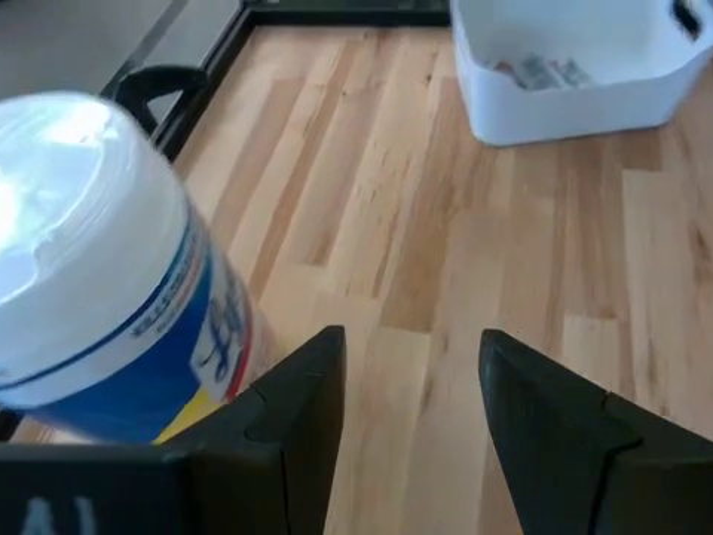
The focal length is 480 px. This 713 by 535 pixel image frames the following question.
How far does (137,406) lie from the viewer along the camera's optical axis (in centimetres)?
19.3

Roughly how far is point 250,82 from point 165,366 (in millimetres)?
428

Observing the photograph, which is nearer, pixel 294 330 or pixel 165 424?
pixel 165 424

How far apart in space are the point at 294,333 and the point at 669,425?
11.97 inches

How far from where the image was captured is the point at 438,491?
0.919ft

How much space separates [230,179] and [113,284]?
1.034 feet

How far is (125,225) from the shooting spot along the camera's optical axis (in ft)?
0.502

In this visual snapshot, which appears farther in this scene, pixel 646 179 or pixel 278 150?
pixel 278 150

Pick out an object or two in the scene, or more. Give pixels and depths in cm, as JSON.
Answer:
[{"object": "tub", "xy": [63, 268], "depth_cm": 14.0}]

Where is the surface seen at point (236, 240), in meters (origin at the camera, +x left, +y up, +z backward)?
(0.100, 0.023, -0.411)

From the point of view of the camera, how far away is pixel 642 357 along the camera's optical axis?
303 mm

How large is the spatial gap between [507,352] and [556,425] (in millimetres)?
21

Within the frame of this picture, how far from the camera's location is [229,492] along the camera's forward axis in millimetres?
40

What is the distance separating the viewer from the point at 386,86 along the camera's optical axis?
49.9cm

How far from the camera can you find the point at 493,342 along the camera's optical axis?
0.322ft

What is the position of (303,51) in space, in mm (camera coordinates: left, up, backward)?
(60, 249, -558)

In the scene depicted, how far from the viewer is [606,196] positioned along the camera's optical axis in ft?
1.240

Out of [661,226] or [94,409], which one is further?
[661,226]
